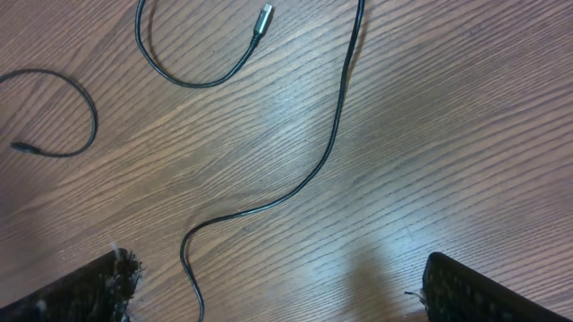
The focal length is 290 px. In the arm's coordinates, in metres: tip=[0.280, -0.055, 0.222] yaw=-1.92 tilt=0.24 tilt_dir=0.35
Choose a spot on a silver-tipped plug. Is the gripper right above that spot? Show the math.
Silver-tipped plug: at (263, 21)
Where the gripper would land: (318, 140)
Error right in the image ≈ -0.058 m
Error up in the image ≈ 0.121 m
Image right, in the arm's axes = (cos(yaw), sin(yaw)) = (cos(-1.92), sin(-1.92)) = (-0.342, -0.940)
Image up, in the arm's axes = (-sin(yaw), cos(yaw)) = (0.940, -0.342)
Move = error right × image right + error up × image up = -0.058 × (-0.342, -0.940) + 0.121 × (0.940, -0.342) = (0.134, 0.013) m
Goal = tip + move = (0.280, -0.055) + (0.134, 0.013) = (0.414, -0.042) m
Length of the move = √(0.134² + 0.013²) = 0.135 m
Lined up (within 0.02 m)? 0.135 ≥ 0.02, so no
